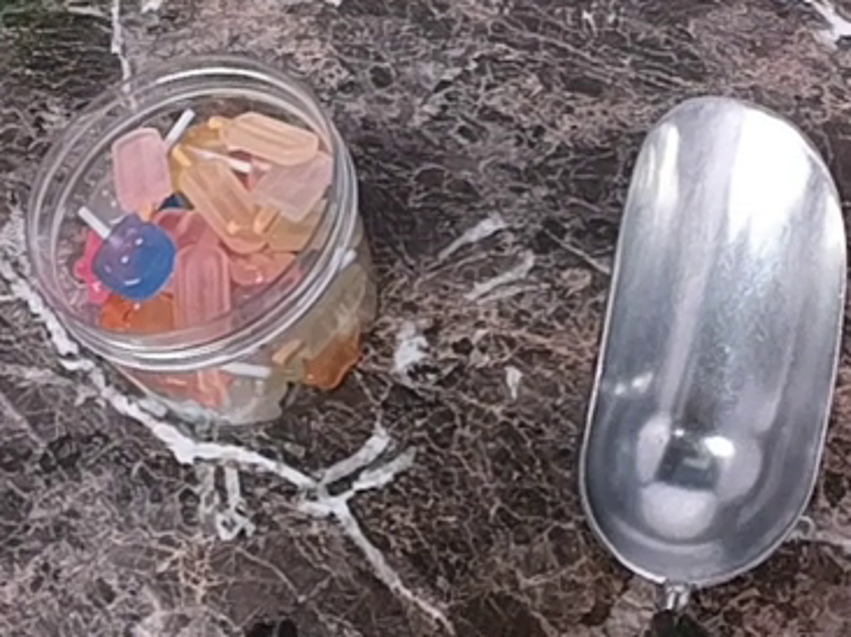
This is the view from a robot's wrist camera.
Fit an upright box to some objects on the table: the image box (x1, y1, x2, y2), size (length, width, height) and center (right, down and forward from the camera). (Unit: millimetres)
metal scoop: [581, 98, 846, 604], [105, 57, 65], [69, 12, 184] mm
clear plastic jar: [26, 56, 377, 423], [88, 82, 61], [-58, -19, 210] mm

